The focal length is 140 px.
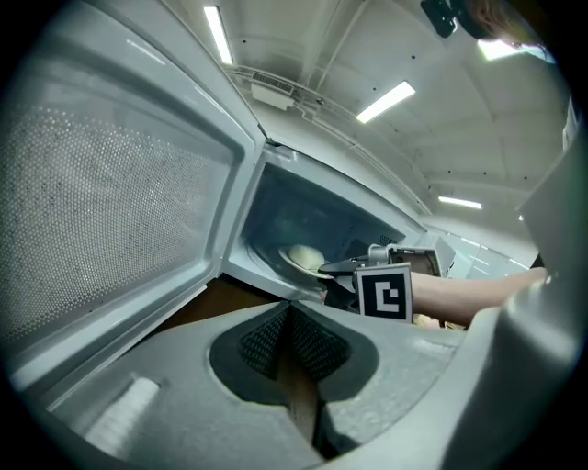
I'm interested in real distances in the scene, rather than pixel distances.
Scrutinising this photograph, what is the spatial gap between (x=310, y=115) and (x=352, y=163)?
1.588 meters

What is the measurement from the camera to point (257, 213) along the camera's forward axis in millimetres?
417

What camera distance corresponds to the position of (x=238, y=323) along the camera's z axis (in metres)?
0.072

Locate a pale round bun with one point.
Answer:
(306, 256)

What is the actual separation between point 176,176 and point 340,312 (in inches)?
6.36

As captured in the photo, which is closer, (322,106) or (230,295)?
(230,295)

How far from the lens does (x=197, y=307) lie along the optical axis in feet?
0.553

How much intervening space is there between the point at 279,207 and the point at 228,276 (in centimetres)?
29.4

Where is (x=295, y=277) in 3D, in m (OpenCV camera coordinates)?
(0.006, 0.089, 0.271)

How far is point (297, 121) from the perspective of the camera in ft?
9.237

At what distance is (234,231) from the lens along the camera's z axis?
0.213 metres

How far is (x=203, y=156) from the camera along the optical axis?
0.340ft

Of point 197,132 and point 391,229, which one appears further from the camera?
point 391,229

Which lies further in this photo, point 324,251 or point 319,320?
point 324,251

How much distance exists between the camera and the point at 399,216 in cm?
21.1

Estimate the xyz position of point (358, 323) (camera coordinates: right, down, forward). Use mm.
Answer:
(39, 53, 69)

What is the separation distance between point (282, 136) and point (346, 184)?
11.614 ft

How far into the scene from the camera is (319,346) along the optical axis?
2.73 inches
